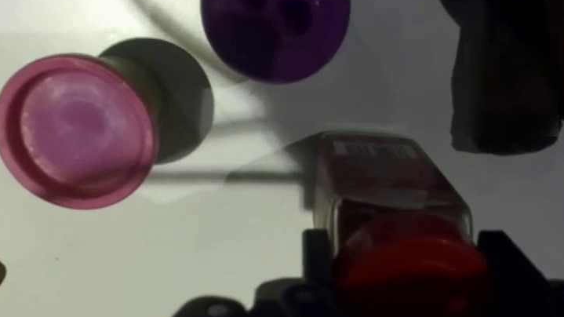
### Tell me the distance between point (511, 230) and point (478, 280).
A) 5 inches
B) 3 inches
A) 5 inches

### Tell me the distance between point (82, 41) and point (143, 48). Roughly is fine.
1 inch

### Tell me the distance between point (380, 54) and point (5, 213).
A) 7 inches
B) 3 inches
A) 7 inches

